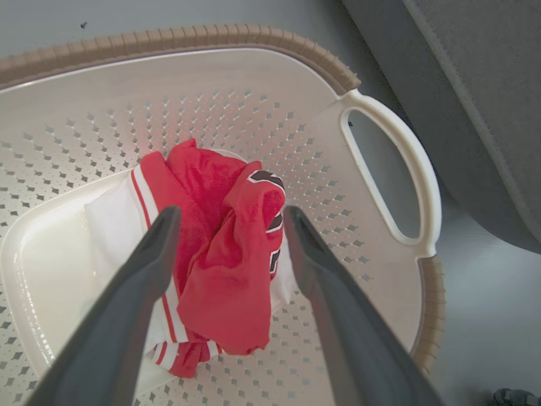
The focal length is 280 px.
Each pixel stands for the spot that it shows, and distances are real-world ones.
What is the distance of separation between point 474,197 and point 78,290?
416mm

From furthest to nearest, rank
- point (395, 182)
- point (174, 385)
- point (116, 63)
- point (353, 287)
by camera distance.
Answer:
point (395, 182) → point (174, 385) → point (116, 63) → point (353, 287)

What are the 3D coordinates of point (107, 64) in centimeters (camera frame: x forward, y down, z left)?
(13.5, -7.5, 8.7)

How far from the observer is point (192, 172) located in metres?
0.243

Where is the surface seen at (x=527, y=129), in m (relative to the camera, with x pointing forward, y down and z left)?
(0.246, -0.063, -0.218)

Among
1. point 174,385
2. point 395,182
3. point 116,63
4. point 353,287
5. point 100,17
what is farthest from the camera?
point 395,182

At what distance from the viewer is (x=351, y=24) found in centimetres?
41.7

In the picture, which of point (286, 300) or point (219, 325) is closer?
point (219, 325)

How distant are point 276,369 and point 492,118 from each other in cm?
28.7

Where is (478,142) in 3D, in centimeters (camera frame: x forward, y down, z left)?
(28.5, -5.9, -20.4)

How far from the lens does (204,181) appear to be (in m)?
0.241

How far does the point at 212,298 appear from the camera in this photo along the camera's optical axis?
16.2cm

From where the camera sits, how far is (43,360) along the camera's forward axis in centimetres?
20.3

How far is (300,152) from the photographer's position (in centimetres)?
23.1

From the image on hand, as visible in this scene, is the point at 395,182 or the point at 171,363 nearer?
the point at 171,363

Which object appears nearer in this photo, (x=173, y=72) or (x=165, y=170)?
(x=173, y=72)

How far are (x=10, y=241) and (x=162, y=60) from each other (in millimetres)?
196

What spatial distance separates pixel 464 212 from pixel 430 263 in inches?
11.02

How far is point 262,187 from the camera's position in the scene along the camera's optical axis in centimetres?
16.9

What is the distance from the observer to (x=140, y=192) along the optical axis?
24.0 cm

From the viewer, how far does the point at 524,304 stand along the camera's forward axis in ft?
1.406

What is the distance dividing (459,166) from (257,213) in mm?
273

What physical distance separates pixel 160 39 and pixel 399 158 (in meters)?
0.347
